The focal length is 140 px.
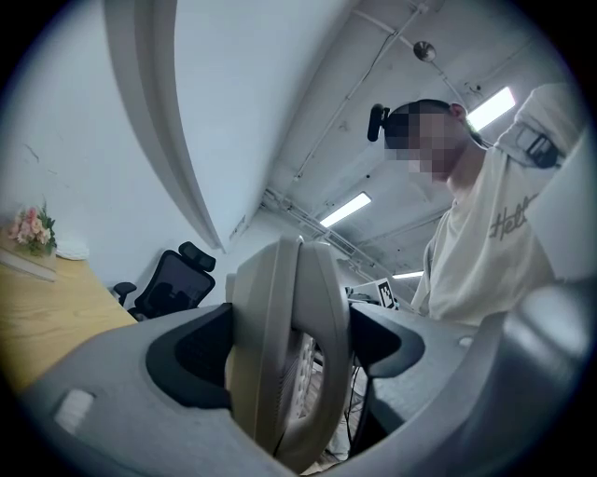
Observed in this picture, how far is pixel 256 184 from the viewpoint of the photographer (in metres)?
2.183

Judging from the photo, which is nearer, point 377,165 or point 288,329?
point 288,329

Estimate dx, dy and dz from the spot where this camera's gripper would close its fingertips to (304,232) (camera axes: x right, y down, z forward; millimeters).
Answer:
(190, -154, 3951)

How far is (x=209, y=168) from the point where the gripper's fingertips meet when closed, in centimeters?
108.2

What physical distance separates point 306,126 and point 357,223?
231.7cm

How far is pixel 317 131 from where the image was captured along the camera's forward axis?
1780mm

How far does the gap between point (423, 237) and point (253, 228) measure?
412.2 cm

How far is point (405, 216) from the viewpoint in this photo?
250.4 cm

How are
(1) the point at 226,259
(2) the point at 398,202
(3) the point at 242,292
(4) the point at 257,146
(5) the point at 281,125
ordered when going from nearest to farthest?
(3) the point at 242,292 < (4) the point at 257,146 < (5) the point at 281,125 < (2) the point at 398,202 < (1) the point at 226,259

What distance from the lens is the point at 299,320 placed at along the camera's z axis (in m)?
0.086

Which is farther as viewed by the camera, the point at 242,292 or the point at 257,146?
the point at 257,146

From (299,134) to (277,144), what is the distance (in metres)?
0.392

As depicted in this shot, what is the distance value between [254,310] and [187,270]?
4.585ft

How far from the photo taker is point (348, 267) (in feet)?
13.672

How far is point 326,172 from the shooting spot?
7.891 ft

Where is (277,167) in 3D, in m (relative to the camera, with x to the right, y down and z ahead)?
(-0.398, -1.356, 2.596)

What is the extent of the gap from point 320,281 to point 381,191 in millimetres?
2824

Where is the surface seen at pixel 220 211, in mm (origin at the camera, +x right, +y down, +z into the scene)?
(-859, -278, 1445)

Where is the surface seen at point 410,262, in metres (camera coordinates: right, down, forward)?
(3.352, 0.785, 3.484)

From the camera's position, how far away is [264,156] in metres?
1.740

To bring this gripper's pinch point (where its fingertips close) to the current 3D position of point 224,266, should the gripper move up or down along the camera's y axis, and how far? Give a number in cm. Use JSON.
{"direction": "down", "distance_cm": 65.6}

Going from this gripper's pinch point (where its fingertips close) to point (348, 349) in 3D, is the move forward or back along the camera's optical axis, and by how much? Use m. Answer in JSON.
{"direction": "back", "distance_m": 0.035}

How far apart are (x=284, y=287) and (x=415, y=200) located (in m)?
3.066

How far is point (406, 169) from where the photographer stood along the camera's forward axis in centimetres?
180.0

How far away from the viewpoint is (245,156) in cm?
124.0

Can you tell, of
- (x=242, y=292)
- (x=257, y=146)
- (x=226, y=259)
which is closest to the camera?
(x=242, y=292)
